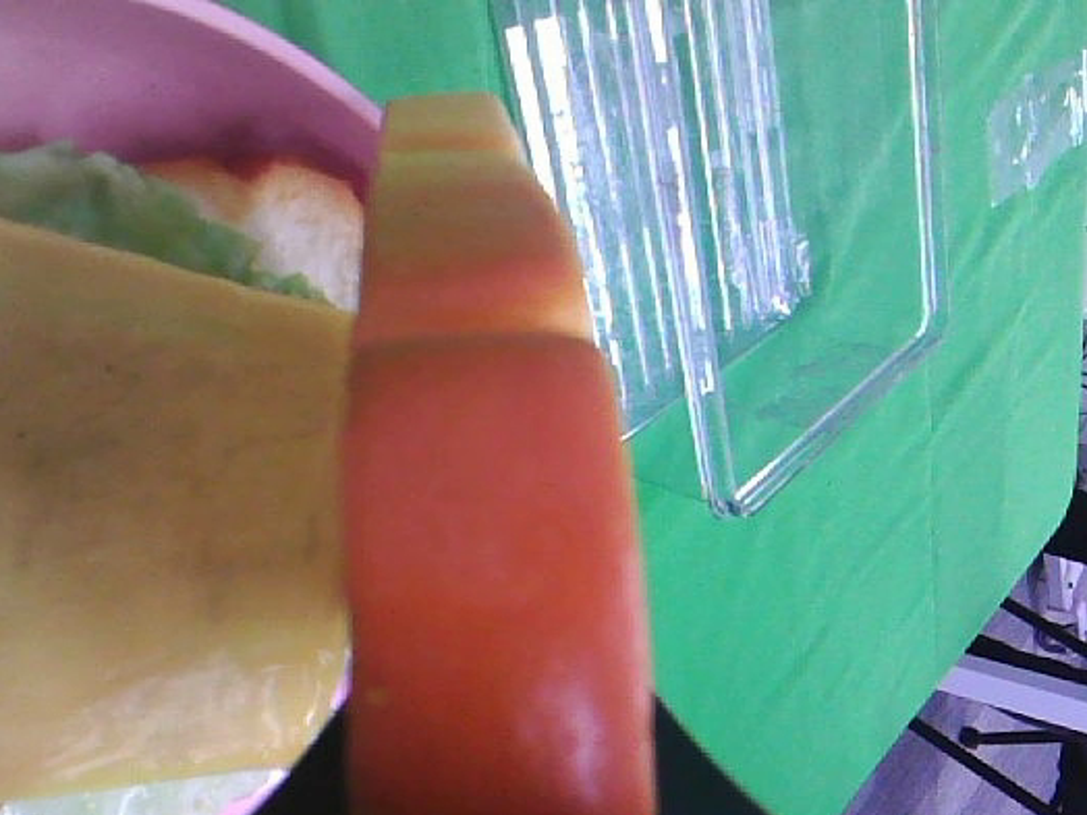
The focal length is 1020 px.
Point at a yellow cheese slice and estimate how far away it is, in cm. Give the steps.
Pixel: (86, 534)
Edges: (86, 788), (90, 245)
Size in pixels = √((90 − 86)² + (788 − 245)²) = 543 px
Real size ≈ 8.0 cm
Depth = focal length × real size ÷ size in pixels = 1020 × 8.0 ÷ 543 = 15.0 cm
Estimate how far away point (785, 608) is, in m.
0.385
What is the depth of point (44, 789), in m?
0.153
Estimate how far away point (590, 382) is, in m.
0.067
